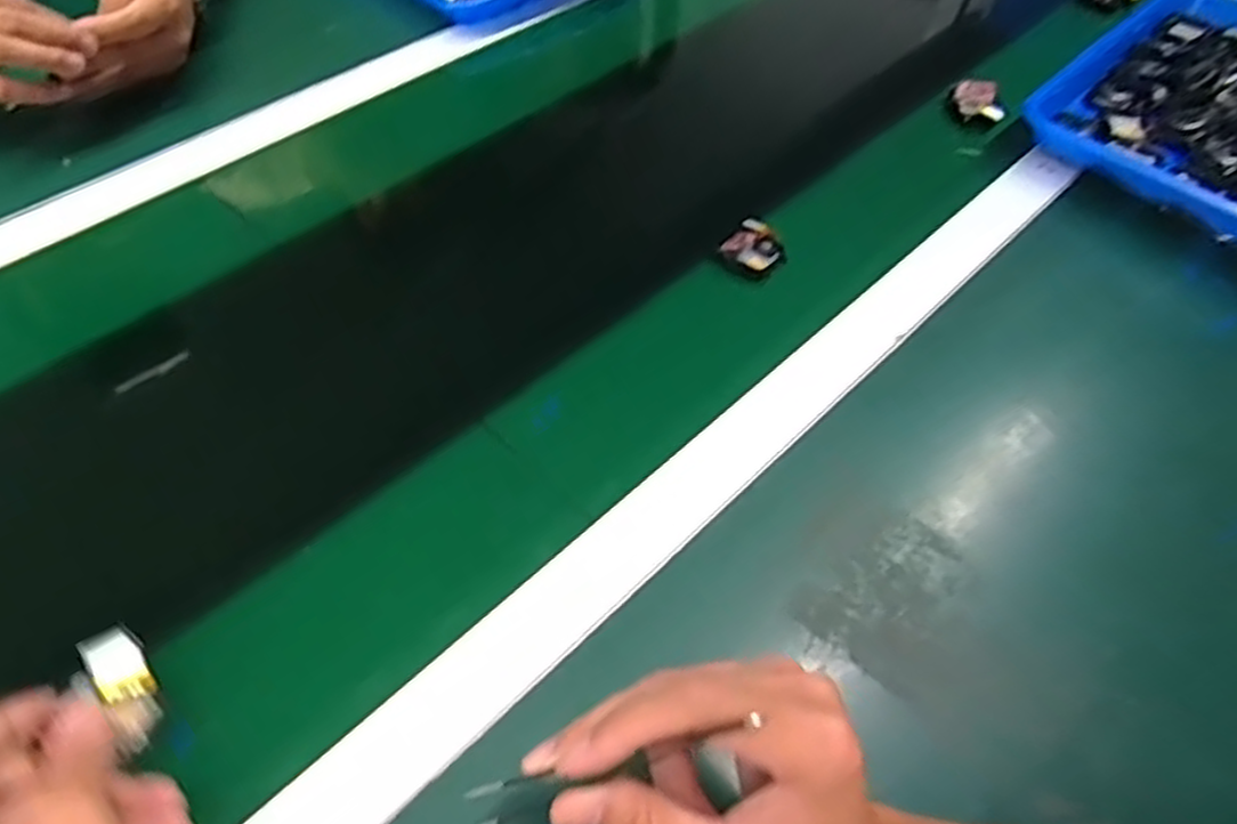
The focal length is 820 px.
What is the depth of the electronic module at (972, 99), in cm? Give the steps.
Opposite edges: (948, 107), (1003, 107)
Actual size ≈ 4.6 cm
Size in the image = 1003 - 948 = 55 px
Distance = focal length × actual size / size in the image = 820 × 4.6 / 55 = 68.6 cm
